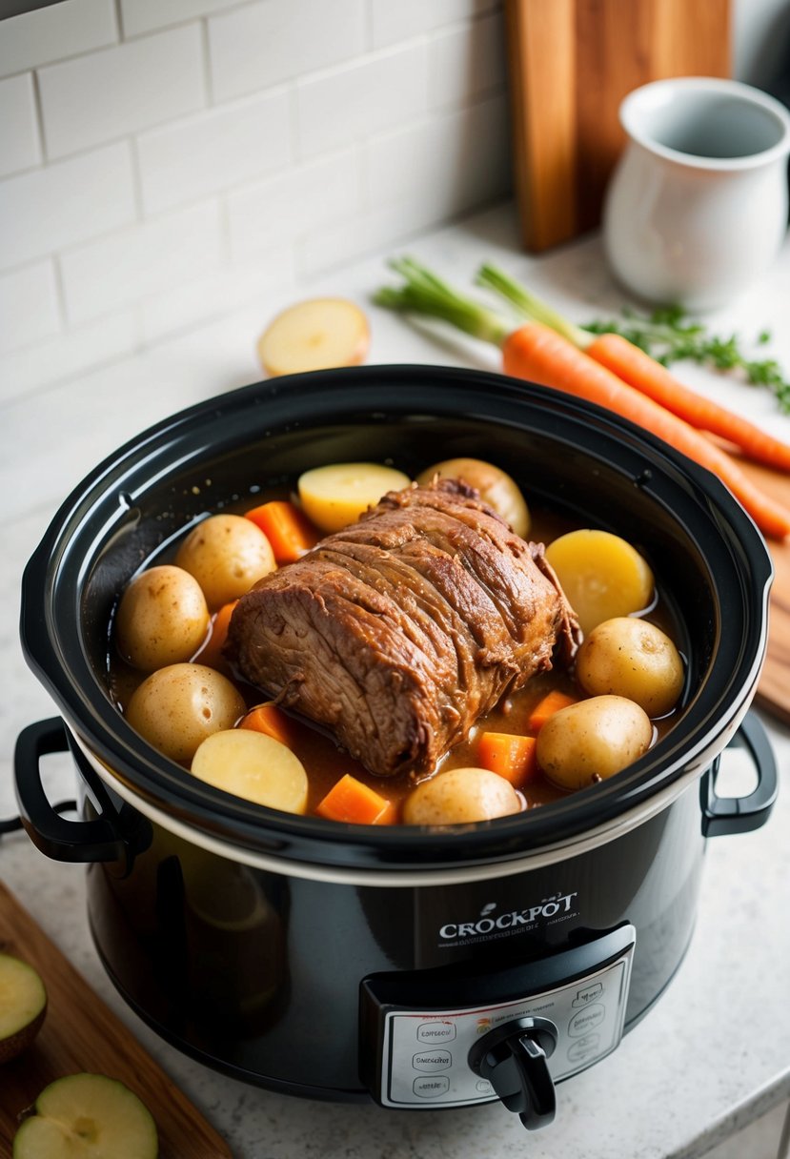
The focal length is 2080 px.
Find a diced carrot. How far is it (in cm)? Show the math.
Location: (355, 803)
Edges: (324, 798), (394, 813)
Apparent size = √((394 - 324)² + (813 - 798)²) = 72 px
Physical size ≈ 3.1 cm
Depth = focal length · physical size / apparent size = 2080 · 3.1 / 72 = 89.6 cm
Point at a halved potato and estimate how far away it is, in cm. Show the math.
Location: (253, 768)
Edges: (199, 746), (306, 790)
Apparent size = √((306 - 199)² + (790 - 746)²) = 116 px
Physical size ≈ 5.0 cm
Depth = focal length · physical size / apparent size = 2080 · 5.0 / 116 = 89.7 cm
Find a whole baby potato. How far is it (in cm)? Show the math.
Location: (183, 708)
Edges: (129, 722), (240, 693)
Apparent size = √((240 - 129)² + (722 - 693)²) = 115 px
Physical size ≈ 5.2 cm
Depth = focal length · physical size / apparent size = 2080 · 5.2 / 115 = 94.1 cm
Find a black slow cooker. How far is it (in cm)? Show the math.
Location: (393, 900)
Edges: (364, 1096), (434, 372)
Apparent size = √((434 - 364)² + (1096 - 372)²) = 727 px
Physical size ≈ 31.1 cm
Depth = focal length · physical size / apparent size = 2080 · 31.1 / 727 = 89.0 cm
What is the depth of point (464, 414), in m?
1.053
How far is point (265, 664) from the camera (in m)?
0.957
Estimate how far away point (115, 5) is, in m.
1.204
